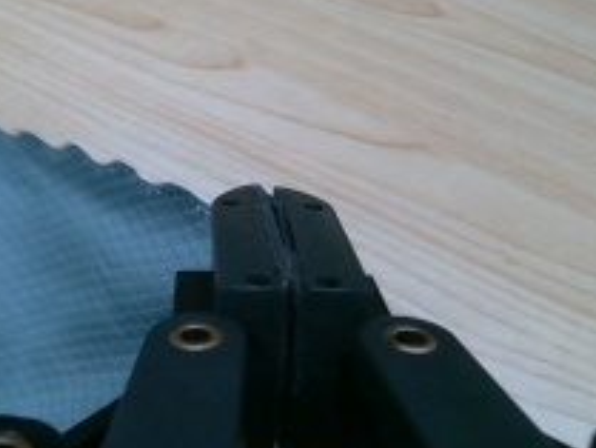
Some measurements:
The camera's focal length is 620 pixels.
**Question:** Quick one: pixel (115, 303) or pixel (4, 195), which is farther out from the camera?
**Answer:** Pixel (4, 195)

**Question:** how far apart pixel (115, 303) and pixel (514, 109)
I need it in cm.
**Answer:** 14.5 cm

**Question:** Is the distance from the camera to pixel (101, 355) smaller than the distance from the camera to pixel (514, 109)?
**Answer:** Yes

